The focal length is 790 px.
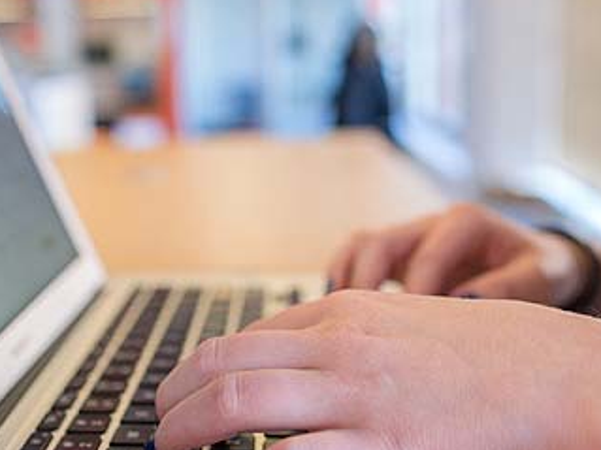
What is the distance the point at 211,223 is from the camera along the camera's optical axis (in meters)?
1.14

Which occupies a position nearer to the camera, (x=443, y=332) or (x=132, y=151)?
(x=443, y=332)

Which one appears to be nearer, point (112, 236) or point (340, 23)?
point (112, 236)

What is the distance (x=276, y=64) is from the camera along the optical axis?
23.9 ft

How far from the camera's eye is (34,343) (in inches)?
21.4

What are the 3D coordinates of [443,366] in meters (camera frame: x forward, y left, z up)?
(0.35, -0.06, -0.06)

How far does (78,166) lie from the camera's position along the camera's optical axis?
177 centimetres

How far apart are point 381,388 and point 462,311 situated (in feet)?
0.22

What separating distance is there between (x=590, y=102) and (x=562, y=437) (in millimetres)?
2291

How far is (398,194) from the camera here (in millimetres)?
1332

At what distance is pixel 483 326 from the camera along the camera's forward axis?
373 millimetres

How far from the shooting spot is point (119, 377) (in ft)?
1.64

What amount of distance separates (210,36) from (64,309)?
7.39 m

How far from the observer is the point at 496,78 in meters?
3.00

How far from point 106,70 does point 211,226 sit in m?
8.81

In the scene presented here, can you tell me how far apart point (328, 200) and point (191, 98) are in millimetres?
6660

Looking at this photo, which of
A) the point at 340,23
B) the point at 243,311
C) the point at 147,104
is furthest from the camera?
the point at 147,104

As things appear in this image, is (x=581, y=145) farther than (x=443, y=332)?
Yes

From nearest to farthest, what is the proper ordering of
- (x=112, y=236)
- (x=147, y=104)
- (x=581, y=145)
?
1. (x=112, y=236)
2. (x=581, y=145)
3. (x=147, y=104)

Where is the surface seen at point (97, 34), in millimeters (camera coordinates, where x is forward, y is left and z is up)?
(9388, 2461, 2304)

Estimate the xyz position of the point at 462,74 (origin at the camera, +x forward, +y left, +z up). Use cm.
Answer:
(343, -68, 64)

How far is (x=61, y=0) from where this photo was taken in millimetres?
8922

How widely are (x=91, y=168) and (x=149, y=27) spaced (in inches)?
320
